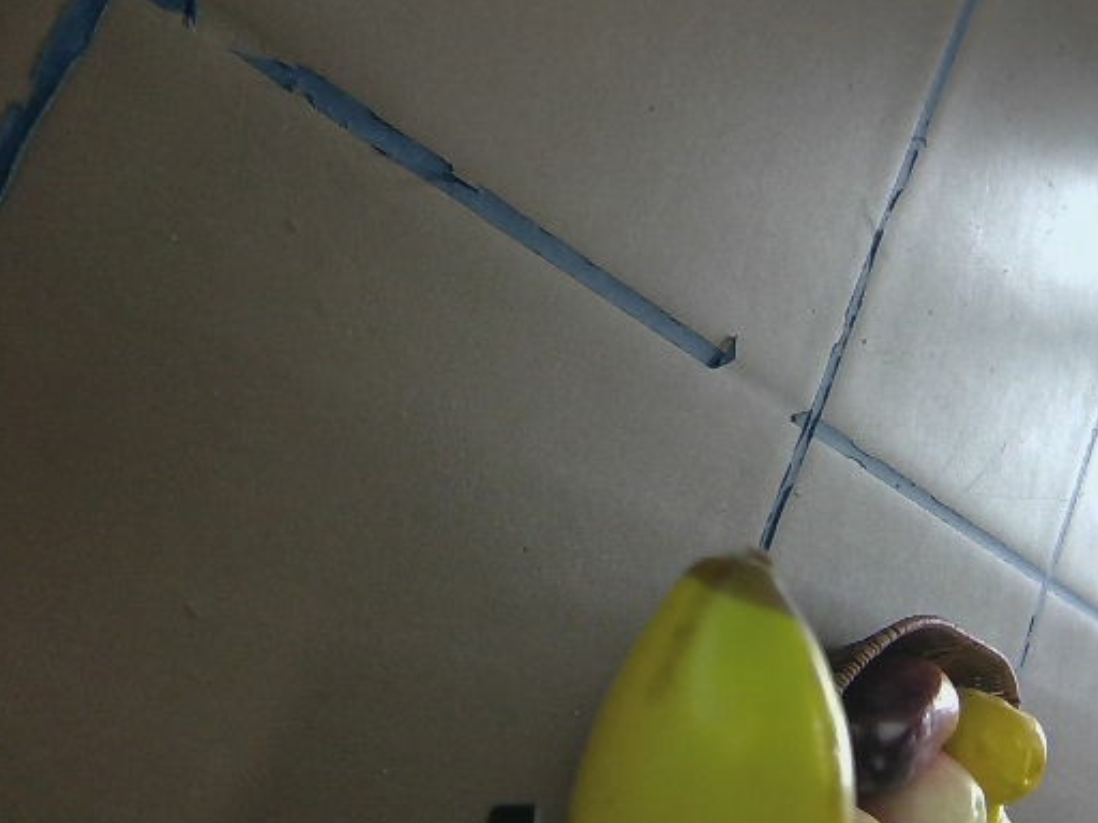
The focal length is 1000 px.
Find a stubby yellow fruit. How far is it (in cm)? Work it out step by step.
Pixel: (1000, 740)
Opposite edges: (986, 792), (1009, 703)
Apparent size = sqrt((1009 - 986)**2 + (792 - 703)**2) = 92 px
Actual size ~ 5.7 cm
Depth = focal length * actual size / apparent size = 1000 * 5.7 / 92 = 62.0 cm
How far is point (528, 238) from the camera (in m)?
0.38
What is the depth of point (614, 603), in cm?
45.0
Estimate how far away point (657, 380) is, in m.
0.45
